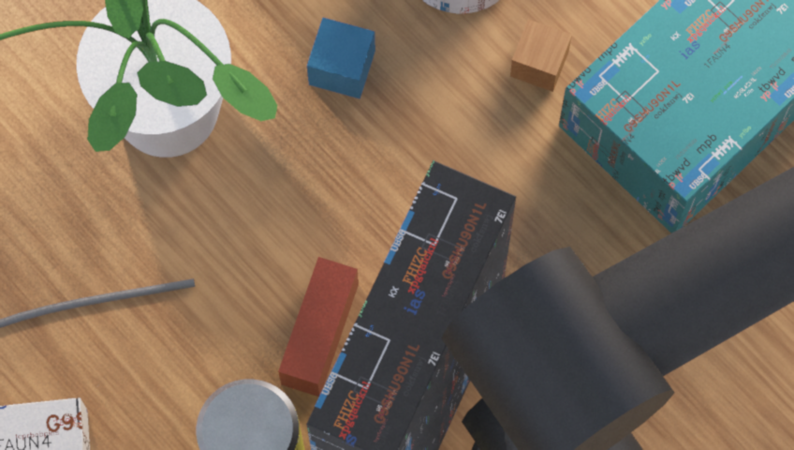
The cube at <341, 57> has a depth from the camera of 1.65 m.
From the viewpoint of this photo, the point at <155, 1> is 1.60 m away.
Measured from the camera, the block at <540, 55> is 1.66 m away.
